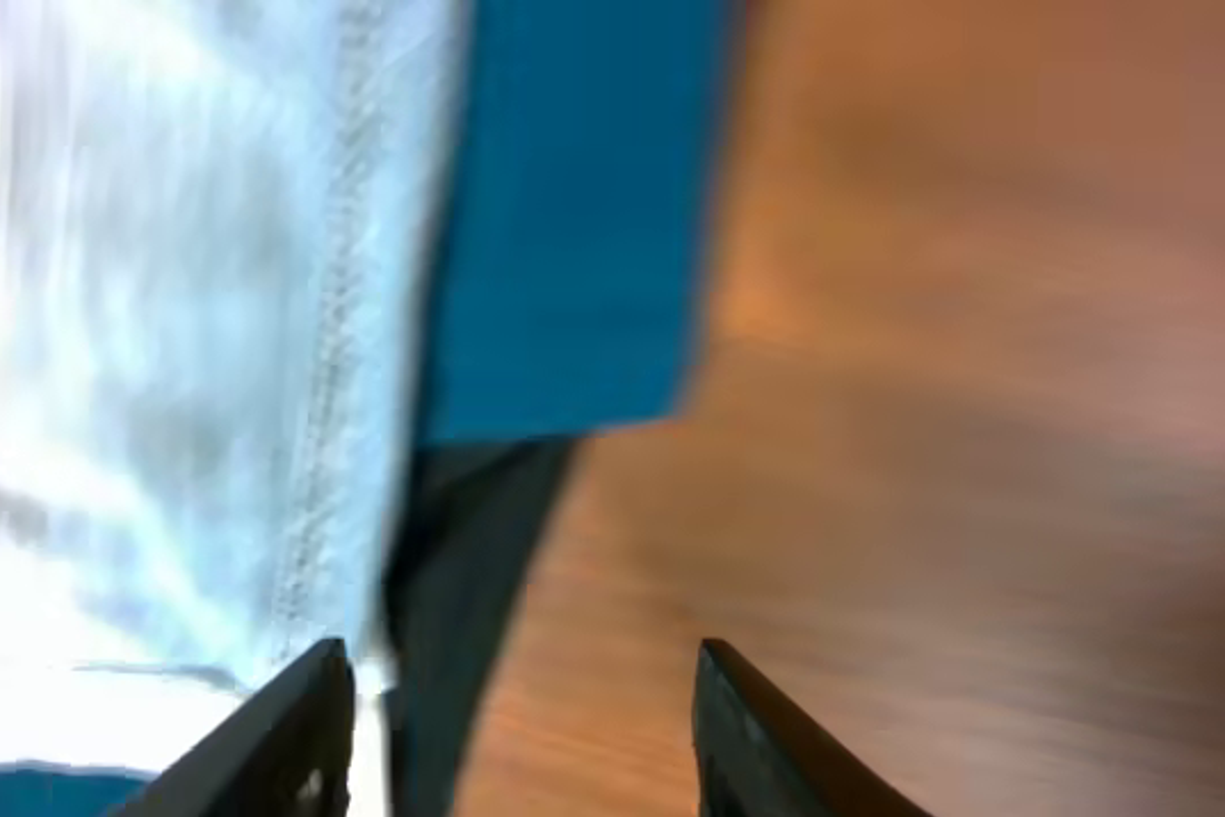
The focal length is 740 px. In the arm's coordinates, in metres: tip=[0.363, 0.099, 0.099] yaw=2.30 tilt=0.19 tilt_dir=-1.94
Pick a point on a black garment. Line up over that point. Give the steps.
Black garment: at (484, 487)
Going straight down, the gripper lands at: (559, 440)
Error right in the image: about -0.019 m
Error up in the image: about -0.014 m
Image right, in the arm's axes = (cos(yaw), sin(yaw)) = (cos(2.30), sin(2.30)) = (-0.666, 0.746)
Image up, in the arm's axes = (-sin(yaw), cos(yaw)) = (-0.746, -0.666)
Move = error right * image right + error up * image up = -0.019 * (-0.666, 0.746) + (-0.014) * (-0.746, -0.666) = (0.023, -0.005) m
New position = tip + move = (0.363, 0.099) + (0.023, -0.005) = (0.386, 0.094) m
Distance to move = sqrt(0.023^2 + (-0.005)^2) = 0.024 m
Lined up before moving (within 0.02 m)? 0.024 >= 0.02, so no
